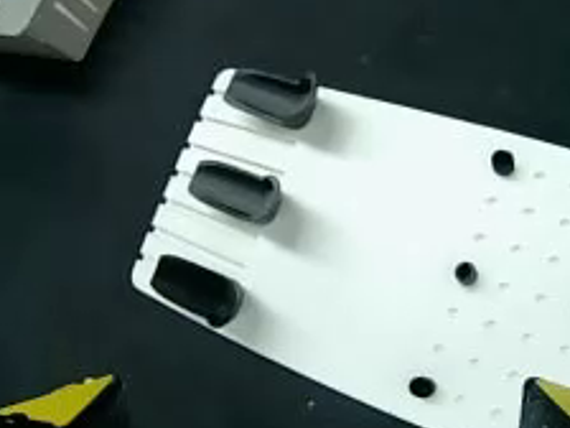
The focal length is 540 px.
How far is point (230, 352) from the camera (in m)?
0.304
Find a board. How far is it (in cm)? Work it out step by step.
Position in the image: (367, 240)
Opposite edges: (364, 402), (445, 118)
Apparent span = √((445 - 364)² + (402 - 118)²) = 295 px
True span ≈ 15.9 cm
Depth = focal length × true span / apparent span = 540 × 15.9 / 295 = 29.1 cm
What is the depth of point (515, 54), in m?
0.298
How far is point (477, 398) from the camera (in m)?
0.241
